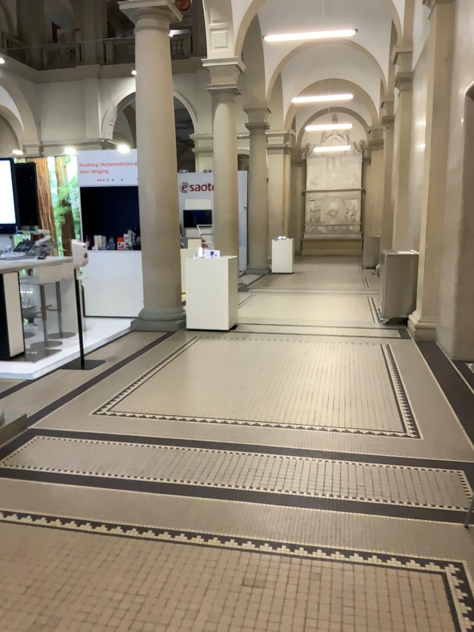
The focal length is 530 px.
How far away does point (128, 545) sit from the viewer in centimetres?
237

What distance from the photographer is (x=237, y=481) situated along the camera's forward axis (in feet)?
9.67

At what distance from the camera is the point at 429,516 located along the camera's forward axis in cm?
258

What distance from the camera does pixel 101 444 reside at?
3.45 metres

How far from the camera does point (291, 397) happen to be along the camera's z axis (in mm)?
4355

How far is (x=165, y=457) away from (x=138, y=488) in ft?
1.34

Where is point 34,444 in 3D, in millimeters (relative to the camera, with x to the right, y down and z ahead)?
(-1313, 883, 3441)

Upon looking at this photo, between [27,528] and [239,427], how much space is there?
63.8 inches

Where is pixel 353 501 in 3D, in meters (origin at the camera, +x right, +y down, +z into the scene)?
(0.61, 0.99, 2.73)

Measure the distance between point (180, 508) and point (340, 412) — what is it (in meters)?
1.73

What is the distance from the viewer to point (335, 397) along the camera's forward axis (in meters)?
4.33

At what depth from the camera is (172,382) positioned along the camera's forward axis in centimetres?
476

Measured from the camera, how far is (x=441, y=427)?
3.68 m

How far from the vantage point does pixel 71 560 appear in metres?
2.27

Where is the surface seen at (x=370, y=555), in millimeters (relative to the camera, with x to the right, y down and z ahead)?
(580, 1063, 2277)

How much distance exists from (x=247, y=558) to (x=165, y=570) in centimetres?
35
